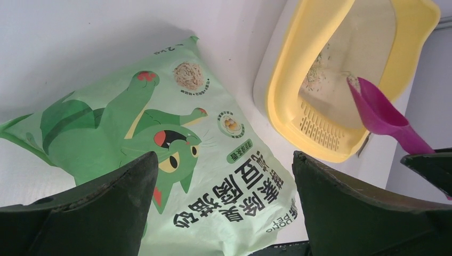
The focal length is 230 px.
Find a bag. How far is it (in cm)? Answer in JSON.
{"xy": [159, 108], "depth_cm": 24.6}
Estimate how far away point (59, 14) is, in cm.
26.4
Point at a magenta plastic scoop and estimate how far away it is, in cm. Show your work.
Position in the image: (383, 120)
Opposite edges: (347, 81), (415, 154)
Apparent size = √((415 - 347)² + (154 - 81)²) = 100 px
Physical size ≈ 14.8 cm
Distance = focal length × physical size / apparent size = 230 × 14.8 / 100 = 34.0 cm
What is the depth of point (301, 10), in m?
0.341
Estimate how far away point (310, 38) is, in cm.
32.2
